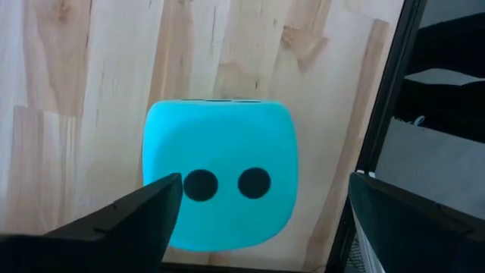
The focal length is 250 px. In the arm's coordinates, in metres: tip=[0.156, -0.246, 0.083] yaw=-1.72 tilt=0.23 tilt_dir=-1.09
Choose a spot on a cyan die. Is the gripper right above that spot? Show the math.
Cyan die: at (223, 141)
Going straight down, the gripper lands at: (260, 171)
Gap right in the picture ≈ -0.018 m
Gap up in the picture ≈ 0.016 m
Picture right, in the arm's axes = (cos(yaw), sin(yaw)) = (cos(-1.72), sin(-1.72)) = (-0.149, -0.989)
Picture up, in the arm's axes = (-sin(yaw), cos(yaw)) = (0.989, -0.149)
Move = gap right × picture right + gap up × picture up = -0.018 × (-0.149, -0.989) + 0.016 × (0.989, -0.149) = (0.019, 0.015) m
Goal = tip + move = (0.156, -0.246) + (0.019, 0.015) = (0.175, -0.231) m
Distance to move = √(0.019² + 0.015²) = 0.024 m
Lined up (within 0.02 m)? 0.024 ≥ 0.02, so no
